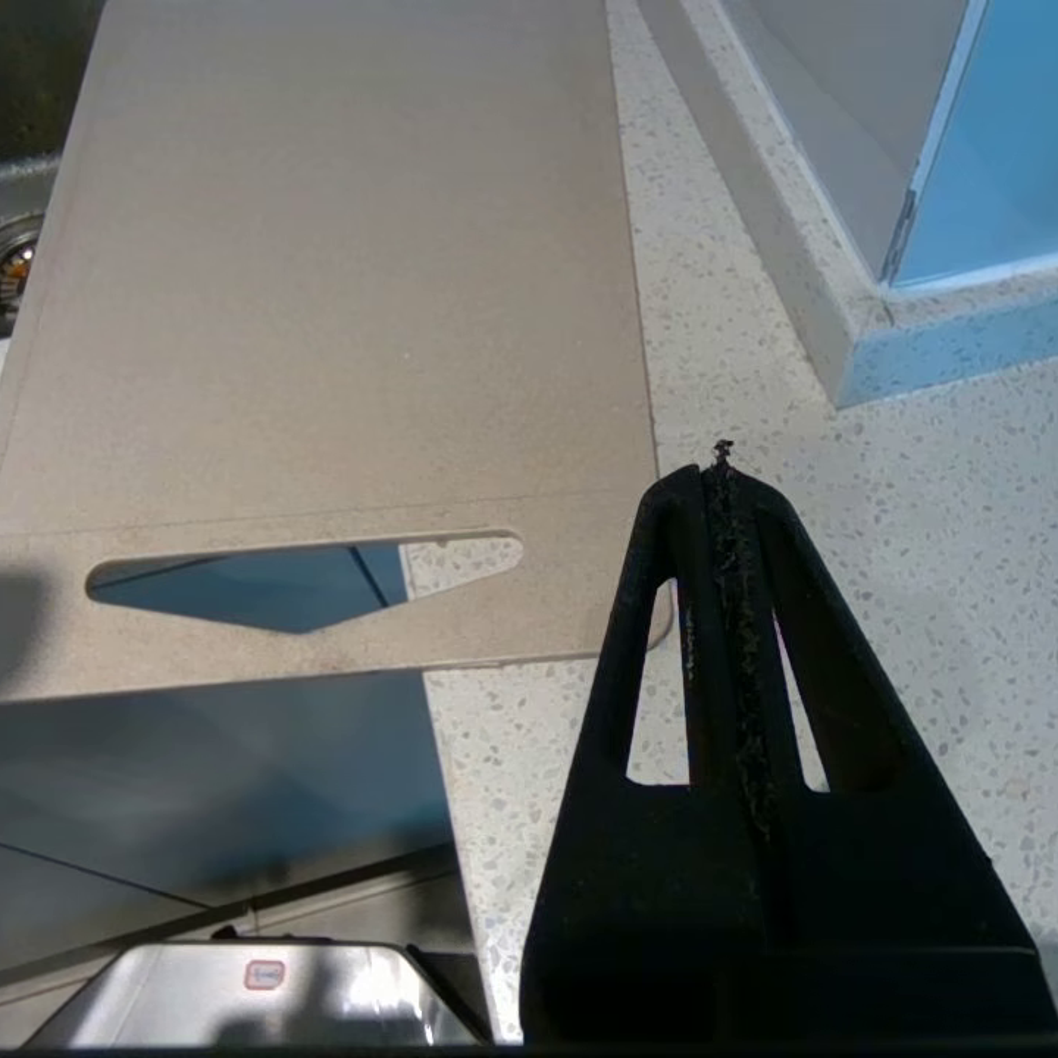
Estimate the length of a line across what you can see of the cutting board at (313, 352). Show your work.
Actual size: about 26.0 cm
Endpoints: (9, 352), (641, 352)
Apparent size = 641 - 9 = 632 px
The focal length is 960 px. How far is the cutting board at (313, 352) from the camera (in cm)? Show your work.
Depth = focal length * actual size / apparent size = 960 * 26.0 / 632 = 39.5 cm
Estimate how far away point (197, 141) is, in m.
0.440
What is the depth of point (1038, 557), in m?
0.337
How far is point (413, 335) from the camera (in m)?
0.388
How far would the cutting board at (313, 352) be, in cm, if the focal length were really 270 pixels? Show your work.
Depth = focal length * actual size / apparent size = 270 * 26.0 / 632 = 11.1 cm
